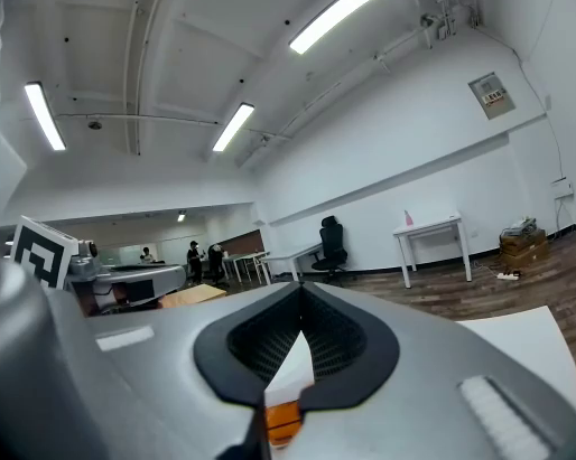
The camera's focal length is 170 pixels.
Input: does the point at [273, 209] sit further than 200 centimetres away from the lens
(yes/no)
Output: yes
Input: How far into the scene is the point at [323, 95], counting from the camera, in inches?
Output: 72.8 inches
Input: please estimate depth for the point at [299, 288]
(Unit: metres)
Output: 0.093 metres
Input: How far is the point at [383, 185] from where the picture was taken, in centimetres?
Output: 203.5 centimetres
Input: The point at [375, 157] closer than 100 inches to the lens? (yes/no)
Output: yes
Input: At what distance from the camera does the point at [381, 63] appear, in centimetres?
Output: 125.7 centimetres
